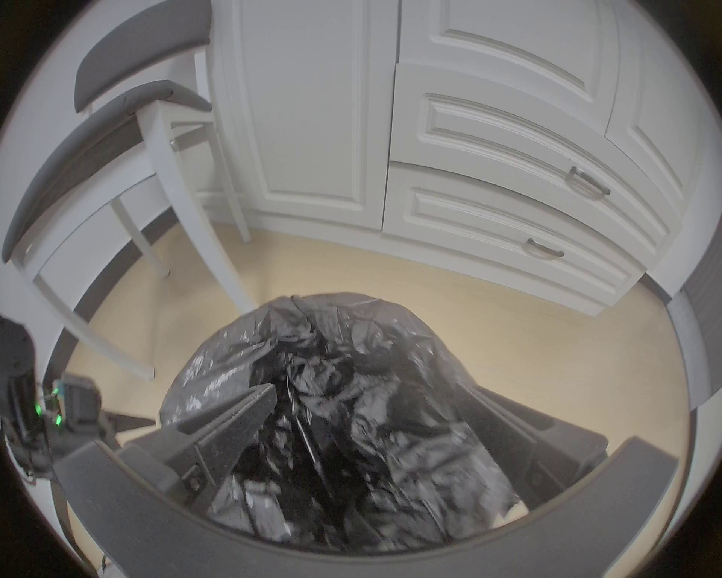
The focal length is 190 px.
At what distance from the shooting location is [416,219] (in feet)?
1.418

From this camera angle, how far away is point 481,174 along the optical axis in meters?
0.297

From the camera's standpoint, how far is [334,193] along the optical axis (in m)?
0.446

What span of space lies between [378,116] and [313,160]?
6.97 inches

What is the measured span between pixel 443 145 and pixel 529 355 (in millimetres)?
487

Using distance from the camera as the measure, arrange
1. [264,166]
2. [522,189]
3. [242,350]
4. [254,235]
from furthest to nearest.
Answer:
[254,235] → [264,166] → [522,189] → [242,350]

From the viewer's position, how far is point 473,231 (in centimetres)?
40.2

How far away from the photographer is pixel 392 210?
0.432m

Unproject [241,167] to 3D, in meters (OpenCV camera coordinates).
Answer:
(-0.342, -0.348, 0.448)

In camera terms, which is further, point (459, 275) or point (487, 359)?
point (459, 275)

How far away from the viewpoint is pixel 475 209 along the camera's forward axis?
36.2 cm

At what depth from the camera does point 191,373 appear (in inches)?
4.39

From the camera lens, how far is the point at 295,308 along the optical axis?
154 mm

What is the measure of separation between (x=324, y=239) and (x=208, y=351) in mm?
504

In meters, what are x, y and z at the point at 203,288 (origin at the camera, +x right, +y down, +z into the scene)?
(-0.448, -0.003, 0.463)

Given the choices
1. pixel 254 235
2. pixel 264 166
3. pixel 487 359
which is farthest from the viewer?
pixel 254 235

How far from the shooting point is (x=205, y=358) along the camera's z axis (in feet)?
0.395

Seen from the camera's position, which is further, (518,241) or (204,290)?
(204,290)

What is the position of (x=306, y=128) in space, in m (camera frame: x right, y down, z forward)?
(-0.115, -0.342, 0.334)

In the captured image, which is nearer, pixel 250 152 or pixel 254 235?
pixel 250 152

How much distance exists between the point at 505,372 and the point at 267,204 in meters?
0.763

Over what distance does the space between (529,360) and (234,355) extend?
1.794 ft

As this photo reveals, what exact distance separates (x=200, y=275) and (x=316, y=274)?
379 millimetres
